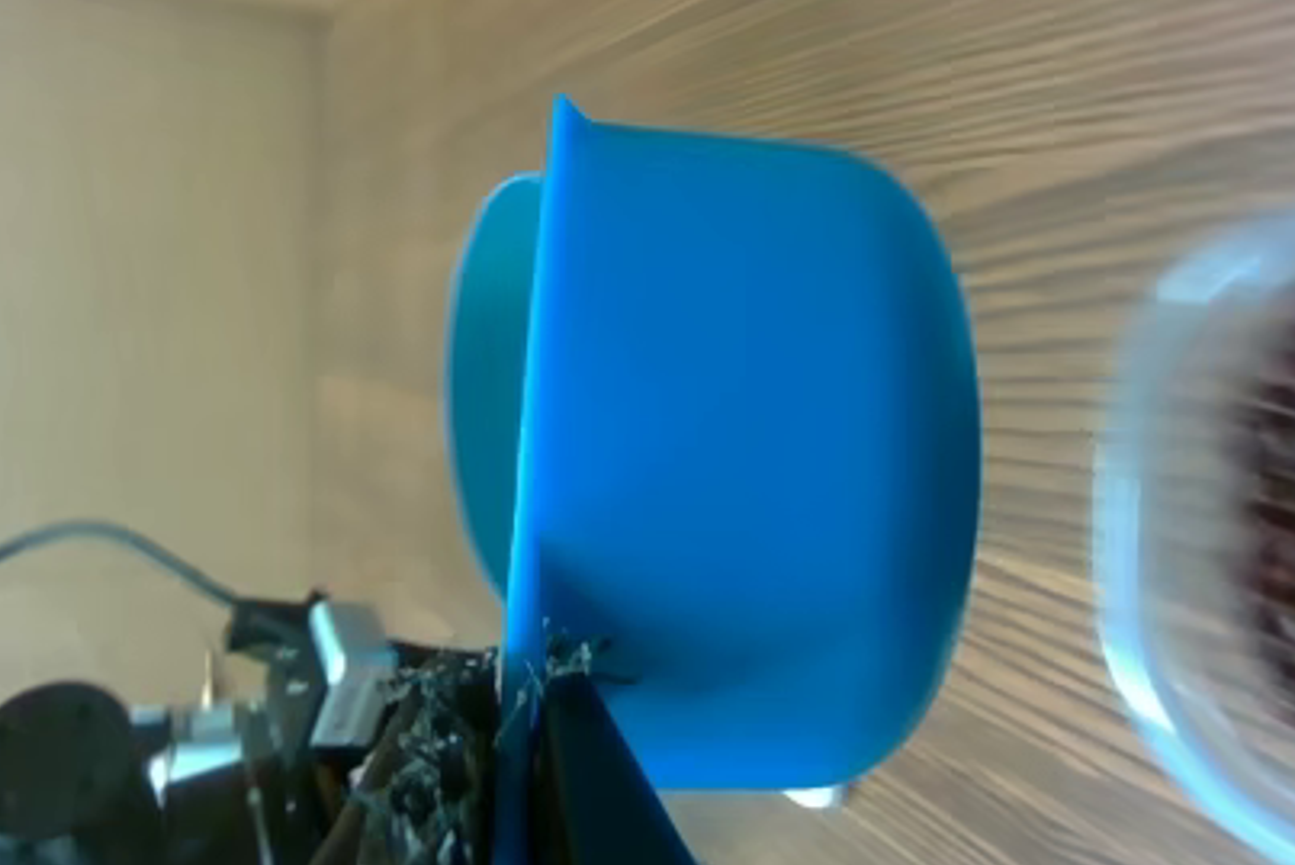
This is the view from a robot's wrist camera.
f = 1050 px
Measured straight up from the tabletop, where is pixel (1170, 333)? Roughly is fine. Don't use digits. Seven centimetres.
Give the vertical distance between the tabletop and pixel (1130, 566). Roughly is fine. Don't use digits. Seven centimetres.
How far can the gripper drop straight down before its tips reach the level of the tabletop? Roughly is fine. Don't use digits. Twenty-two centimetres.
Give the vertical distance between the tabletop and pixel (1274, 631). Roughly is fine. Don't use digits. Five centimetres.
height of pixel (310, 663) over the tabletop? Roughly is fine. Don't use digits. Seventeen centimetres.
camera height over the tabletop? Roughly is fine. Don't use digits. Twenty-six centimetres.
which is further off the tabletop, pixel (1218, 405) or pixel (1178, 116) Pixel (1218, 405).
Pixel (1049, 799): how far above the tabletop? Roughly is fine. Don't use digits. Zero centimetres.
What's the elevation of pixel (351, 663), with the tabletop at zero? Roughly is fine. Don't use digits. Sixteen centimetres.
